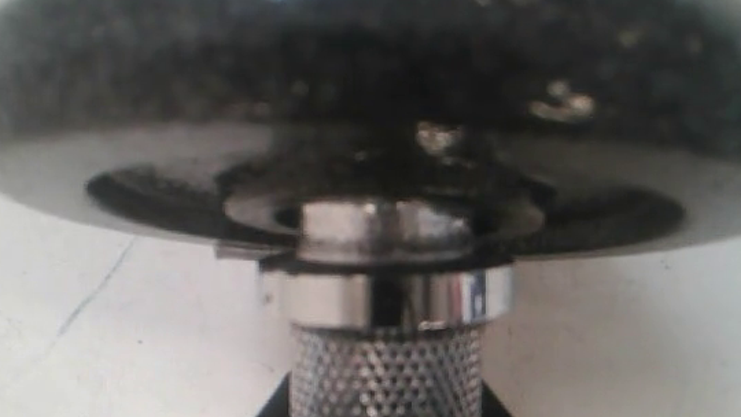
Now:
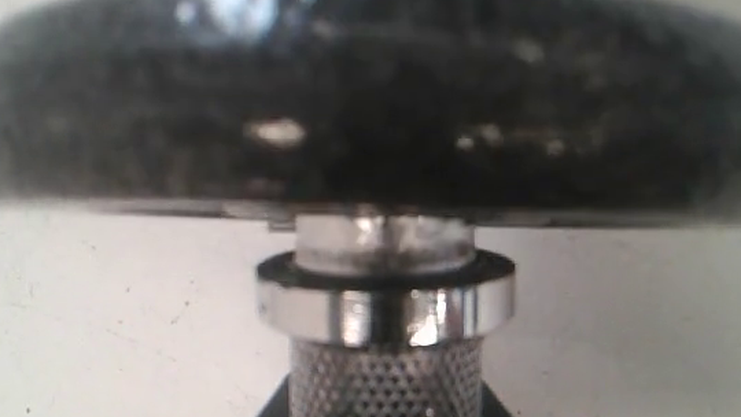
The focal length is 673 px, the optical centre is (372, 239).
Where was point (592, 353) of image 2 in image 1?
hidden
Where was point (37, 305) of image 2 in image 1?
out of view
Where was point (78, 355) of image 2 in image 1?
out of view
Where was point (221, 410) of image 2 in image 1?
out of view
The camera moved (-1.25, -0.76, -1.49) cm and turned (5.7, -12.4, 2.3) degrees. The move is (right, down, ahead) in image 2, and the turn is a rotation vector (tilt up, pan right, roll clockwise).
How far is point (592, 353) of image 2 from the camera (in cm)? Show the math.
Match in image 1: hidden, so can't triangulate
Estimated depth ~ 14.9 cm
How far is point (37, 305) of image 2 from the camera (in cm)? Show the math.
Match in image 1: out of view, so can't triangulate
Estimated depth ~ 20.5 cm
